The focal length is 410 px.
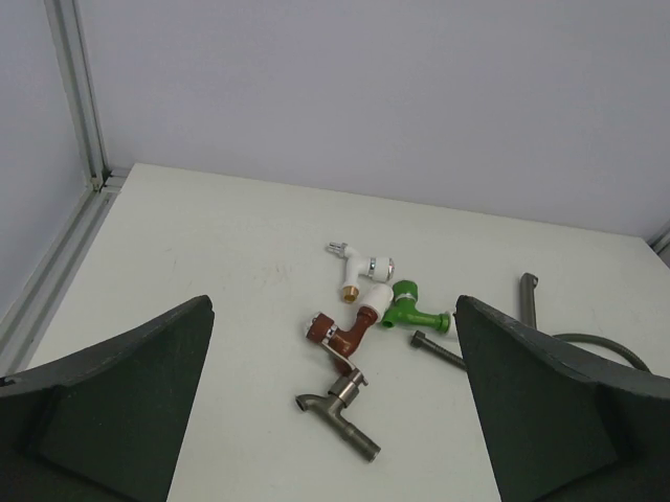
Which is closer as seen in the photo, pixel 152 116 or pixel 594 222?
pixel 152 116

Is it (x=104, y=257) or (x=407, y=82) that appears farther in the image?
(x=407, y=82)

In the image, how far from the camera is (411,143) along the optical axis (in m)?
0.731

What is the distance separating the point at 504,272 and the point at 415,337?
0.268 meters

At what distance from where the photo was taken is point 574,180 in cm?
81.1

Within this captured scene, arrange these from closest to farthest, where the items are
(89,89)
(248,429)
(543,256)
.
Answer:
1. (248,429)
2. (89,89)
3. (543,256)

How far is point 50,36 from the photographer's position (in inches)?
21.50

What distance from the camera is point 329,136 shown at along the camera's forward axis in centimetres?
71.1

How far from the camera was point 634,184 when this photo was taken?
828 millimetres

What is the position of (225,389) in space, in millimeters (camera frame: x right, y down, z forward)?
(-128, 151, 468)

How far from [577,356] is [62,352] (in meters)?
0.522

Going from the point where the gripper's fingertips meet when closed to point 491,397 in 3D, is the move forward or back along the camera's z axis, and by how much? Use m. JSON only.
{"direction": "back", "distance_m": 0.036}

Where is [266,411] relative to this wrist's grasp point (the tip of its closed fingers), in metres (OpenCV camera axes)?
(-0.078, 0.156, 0.311)

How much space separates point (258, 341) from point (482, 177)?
0.534 meters

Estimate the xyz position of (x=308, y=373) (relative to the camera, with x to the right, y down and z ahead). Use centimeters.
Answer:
(-3.6, 14.3, 50.4)

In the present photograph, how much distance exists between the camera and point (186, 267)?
58.3 cm

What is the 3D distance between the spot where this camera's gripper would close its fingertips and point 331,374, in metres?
0.382

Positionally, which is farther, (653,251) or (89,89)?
(653,251)

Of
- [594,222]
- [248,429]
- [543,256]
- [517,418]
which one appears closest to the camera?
[517,418]

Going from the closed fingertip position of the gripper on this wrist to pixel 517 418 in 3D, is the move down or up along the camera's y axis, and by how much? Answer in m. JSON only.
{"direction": "down", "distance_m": 0.022}

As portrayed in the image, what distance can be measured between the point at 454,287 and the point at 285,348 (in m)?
0.308

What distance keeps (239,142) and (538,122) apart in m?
0.525

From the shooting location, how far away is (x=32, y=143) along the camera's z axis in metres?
0.537

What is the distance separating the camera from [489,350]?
115 millimetres

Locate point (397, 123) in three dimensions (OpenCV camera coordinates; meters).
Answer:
(0.102, -0.229, 0.703)

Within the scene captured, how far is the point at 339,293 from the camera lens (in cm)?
60.8

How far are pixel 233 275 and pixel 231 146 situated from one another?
25.4 centimetres
